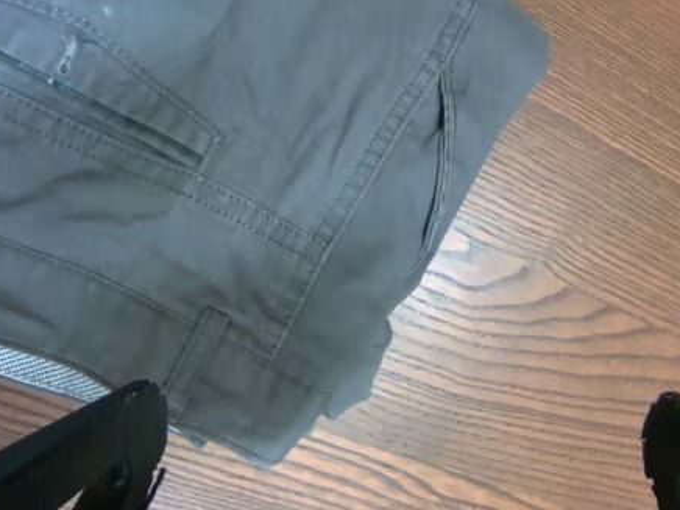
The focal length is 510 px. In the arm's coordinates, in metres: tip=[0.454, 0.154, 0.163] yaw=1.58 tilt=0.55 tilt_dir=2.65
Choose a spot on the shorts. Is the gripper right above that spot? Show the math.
Shorts: pixel (142, 167)
Where the gripper would land: (322, 315)
Error right in the image ≈ -0.073 m
Error up in the image ≈ 0.062 m
Image right, in the arm's axes = (cos(yaw), sin(yaw)) = (cos(1.58), sin(1.58)) = (-0.009, 1.000)
Image up, in the arm's axes = (-sin(yaw), cos(yaw)) = (-1.000, -0.009)
Move = error right × image right + error up × image up = -0.073 × (-0.009, 1.000) + 0.062 × (-1.000, -0.009) = (-0.061, -0.074) m
New position = tip + move = (0.454, 0.154) + (-0.061, -0.074) = (0.393, 0.080) m
Distance to move = √((-0.061)² + (-0.074)²) = 0.096 m
Lined up (within 0.02 m)? 0.096 ≥ 0.02, so no
